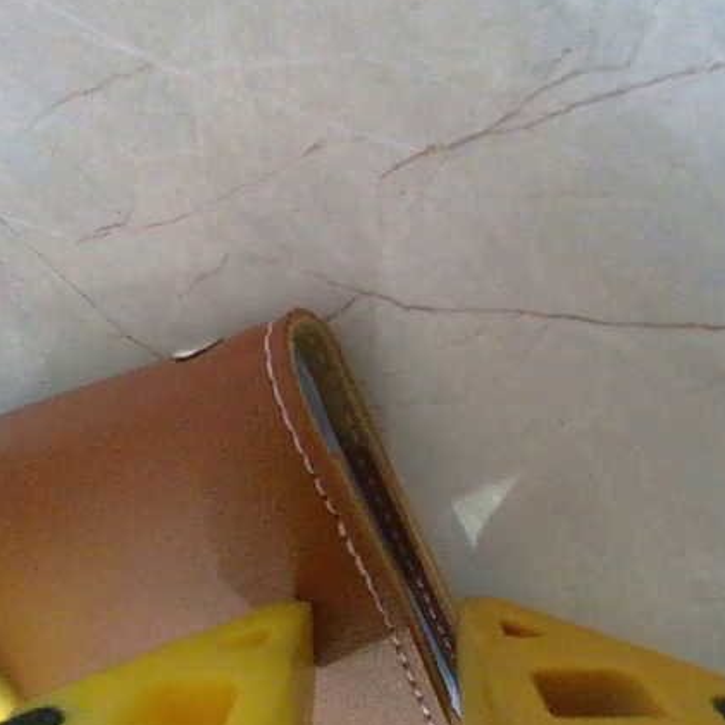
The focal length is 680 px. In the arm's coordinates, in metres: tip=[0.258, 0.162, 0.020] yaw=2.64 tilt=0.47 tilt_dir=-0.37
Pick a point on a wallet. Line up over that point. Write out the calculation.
Wallet: pixel (47, 541)
Going straight down, the gripper lands at: (385, 634)
Gap right in the image ≈ -0.052 m
Gap up in the image ≈ 0.006 m
Image right, in the arm's axes = (cos(yaw), sin(yaw)) = (cos(2.64), sin(2.64)) = (-0.877, 0.481)
Image up, in the arm's axes = (-sin(yaw), cos(yaw)) = (-0.481, -0.877)
Move = gap right × image right + gap up × image up = -0.052 × (-0.877, 0.481) + 0.006 × (-0.481, -0.877) = (0.043, -0.030) m
Goal = tip + move = (0.258, 0.162) + (0.043, -0.030) = (0.301, 0.132) m
Length of the move = √(0.043² + (-0.030)²) = 0.052 m
Lined up to begin with (within 0.02 m)? 0.052 ≥ 0.02, so no
